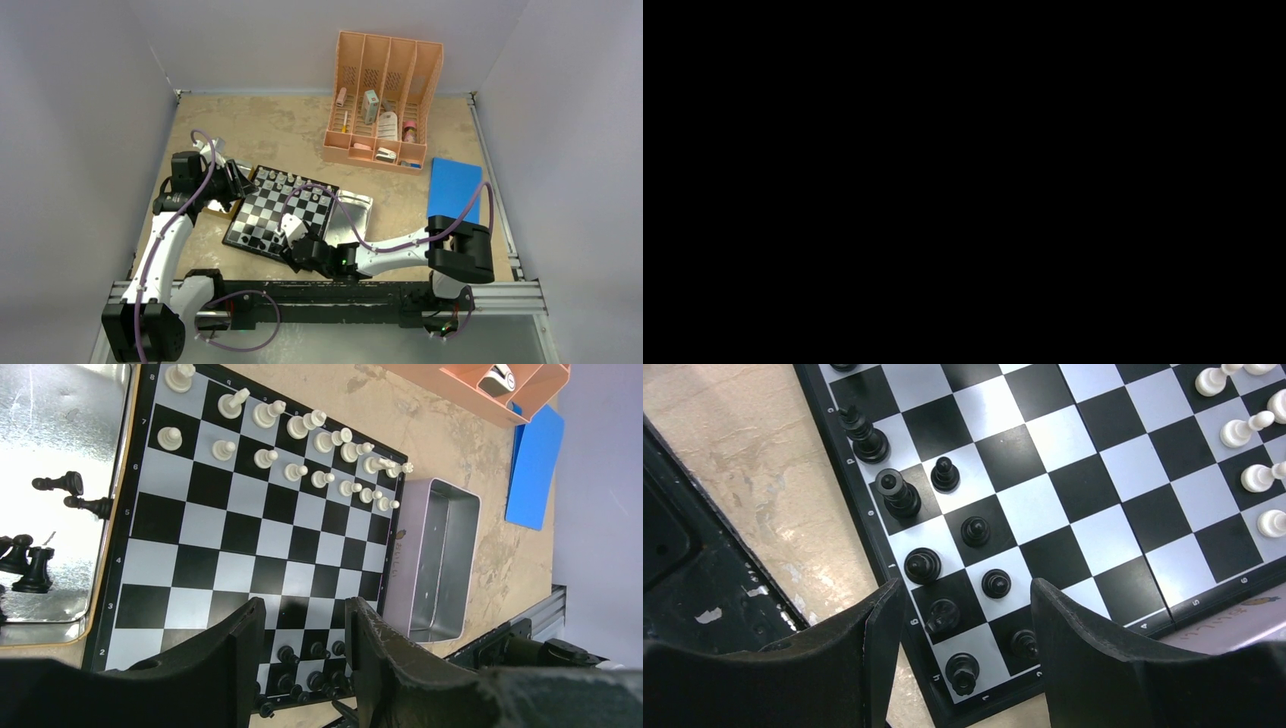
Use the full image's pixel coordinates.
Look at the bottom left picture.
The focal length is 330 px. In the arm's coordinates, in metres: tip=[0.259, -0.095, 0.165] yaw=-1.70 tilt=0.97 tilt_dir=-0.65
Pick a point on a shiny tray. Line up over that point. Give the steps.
Shiny tray: at (61, 425)
Going straight down, the gripper lands at: (214, 575)
Error right in the picture ≈ -0.094 m
Error up in the picture ≈ 0.101 m
Picture right, in the arm's axes = (cos(yaw), sin(yaw)) = (cos(-1.70), sin(-1.70)) = (-0.129, -0.992)
Picture up, in the arm's axes = (-sin(yaw), cos(yaw)) = (0.992, -0.129)
Move = error right × picture right + error up × picture up = -0.094 × (-0.129, -0.992) + 0.101 × (0.992, -0.129) = (0.112, 0.080) m
New position = tip + move = (0.259, -0.095) + (0.112, 0.080) = (0.371, -0.015) m
Distance to move = √(0.112² + 0.080²) = 0.138 m
Lined up to begin with (within 0.02 m)? 0.138 ≥ 0.02, so no
